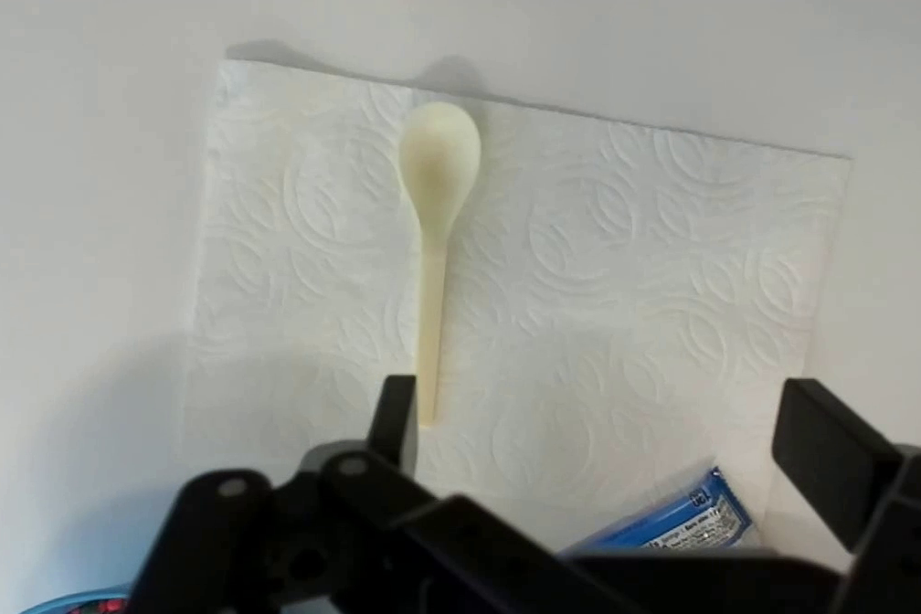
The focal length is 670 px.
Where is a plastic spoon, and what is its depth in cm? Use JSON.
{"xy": [433, 256], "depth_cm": 29.8}
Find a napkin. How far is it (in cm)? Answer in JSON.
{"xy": [638, 266], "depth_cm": 30.1}
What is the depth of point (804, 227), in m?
0.297
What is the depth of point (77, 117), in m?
0.292
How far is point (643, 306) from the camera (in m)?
0.304
